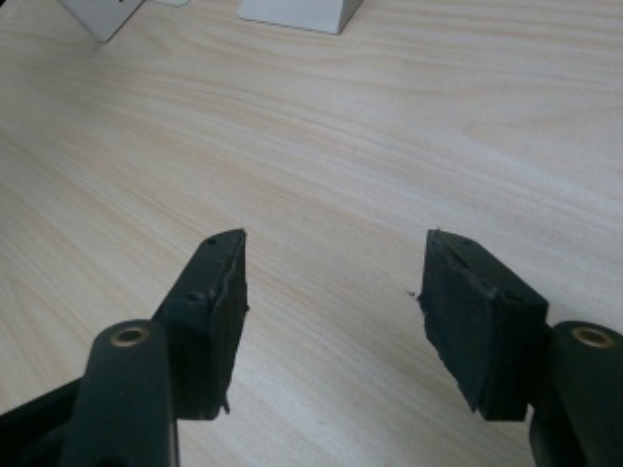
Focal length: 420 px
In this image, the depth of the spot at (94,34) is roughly 0.313 metres.
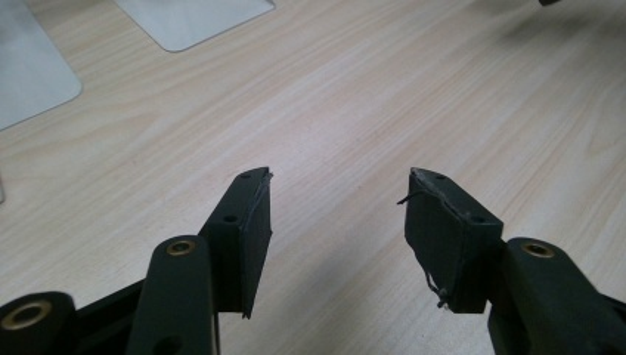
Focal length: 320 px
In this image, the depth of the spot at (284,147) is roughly 0.165 metres.
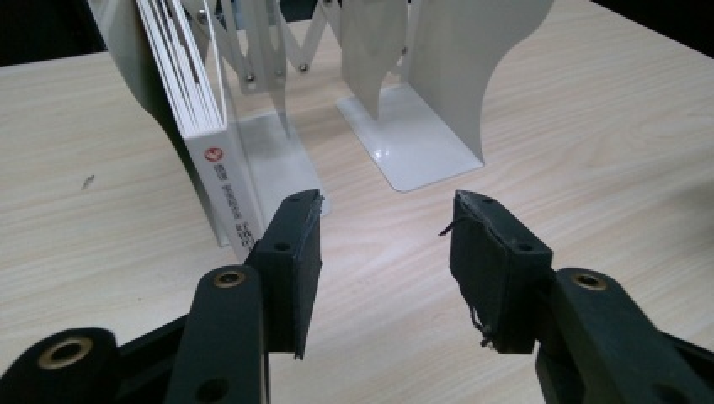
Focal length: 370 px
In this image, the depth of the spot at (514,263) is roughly 0.074 metres.
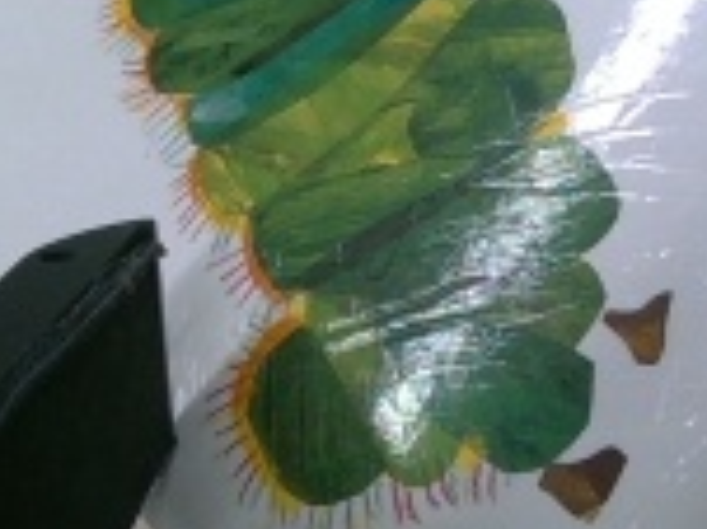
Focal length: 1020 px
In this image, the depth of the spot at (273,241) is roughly 0.098 metres.
